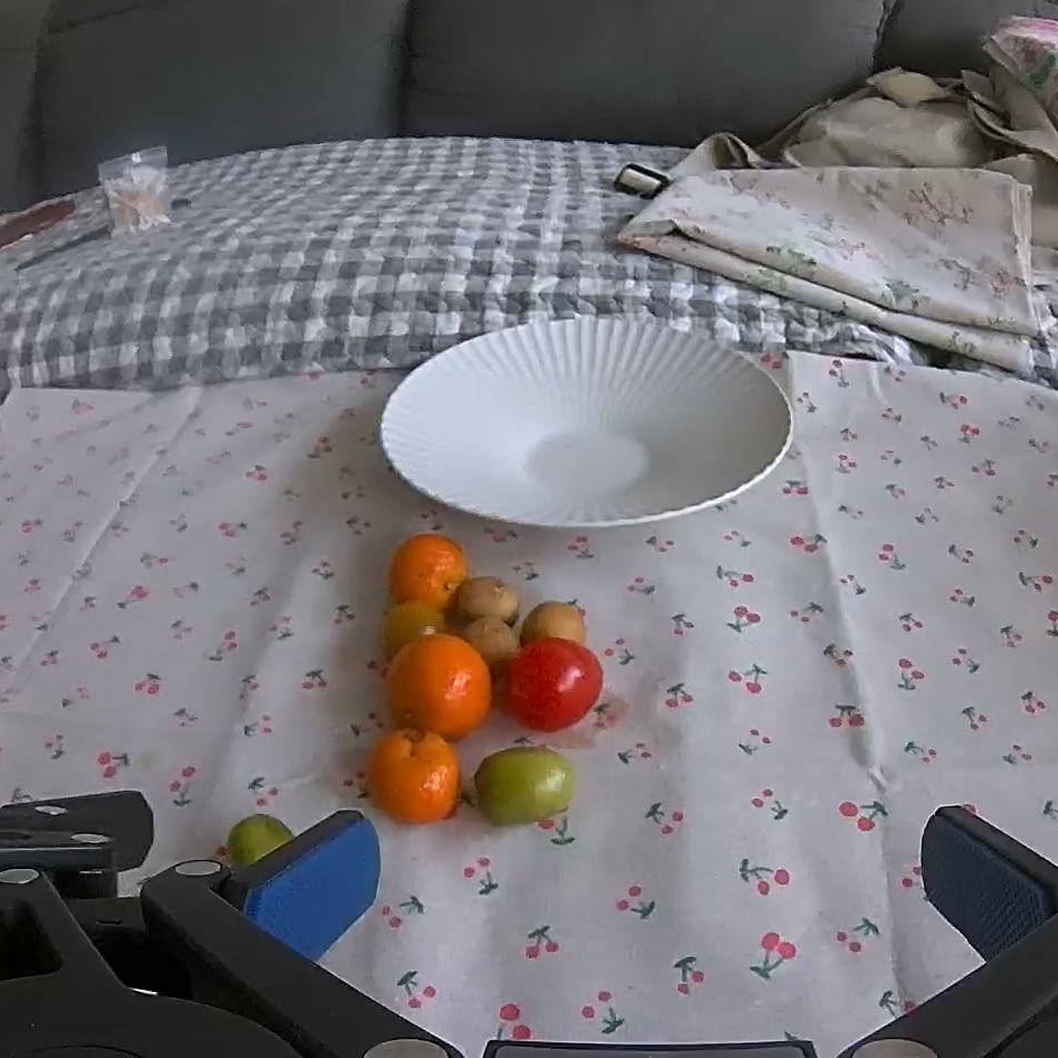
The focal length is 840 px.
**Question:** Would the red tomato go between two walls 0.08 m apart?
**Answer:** Yep

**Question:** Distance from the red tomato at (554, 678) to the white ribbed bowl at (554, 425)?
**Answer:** About 0.210 m

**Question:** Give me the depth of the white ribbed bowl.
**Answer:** About 0.471 m

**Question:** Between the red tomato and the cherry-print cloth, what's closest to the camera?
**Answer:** The red tomato

